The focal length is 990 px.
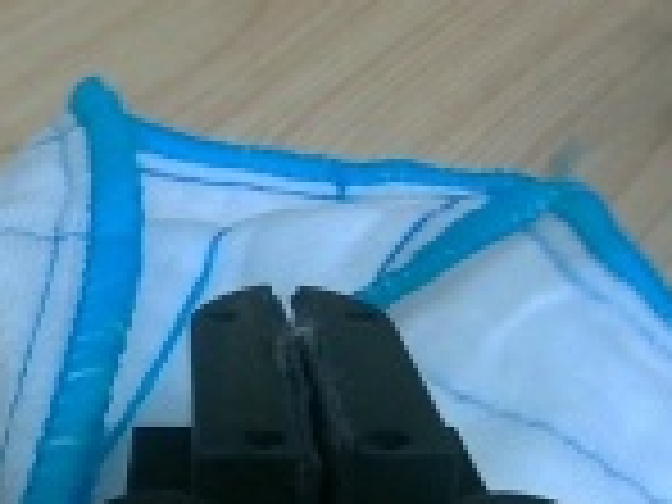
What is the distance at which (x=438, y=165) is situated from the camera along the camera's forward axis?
0.223 m

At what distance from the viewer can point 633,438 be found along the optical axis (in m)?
0.172

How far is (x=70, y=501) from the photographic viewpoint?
11.2 cm

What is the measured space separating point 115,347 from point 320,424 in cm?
5.0

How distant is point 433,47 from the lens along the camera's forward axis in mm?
249

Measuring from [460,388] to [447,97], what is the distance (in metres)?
0.089

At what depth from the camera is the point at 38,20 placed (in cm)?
24.7

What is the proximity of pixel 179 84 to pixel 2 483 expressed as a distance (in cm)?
13.6

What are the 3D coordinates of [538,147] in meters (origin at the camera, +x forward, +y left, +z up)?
(0.230, -0.043, 0.023)

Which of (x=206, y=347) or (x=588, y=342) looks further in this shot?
(x=588, y=342)

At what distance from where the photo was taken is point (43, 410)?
4.78 inches

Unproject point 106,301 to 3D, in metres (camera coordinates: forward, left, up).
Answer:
(0.131, 0.031, -0.007)

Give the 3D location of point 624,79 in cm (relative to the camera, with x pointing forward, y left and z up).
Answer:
(24.7, -6.6, 4.0)

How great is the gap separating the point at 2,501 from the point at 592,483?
9.5 centimetres

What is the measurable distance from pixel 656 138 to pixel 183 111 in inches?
4.17

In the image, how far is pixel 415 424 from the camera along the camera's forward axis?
83 millimetres

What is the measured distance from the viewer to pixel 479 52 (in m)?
0.250

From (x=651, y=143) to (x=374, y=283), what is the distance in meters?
0.090

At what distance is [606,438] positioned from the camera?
6.72 inches

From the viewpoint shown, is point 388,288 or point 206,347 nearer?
point 206,347
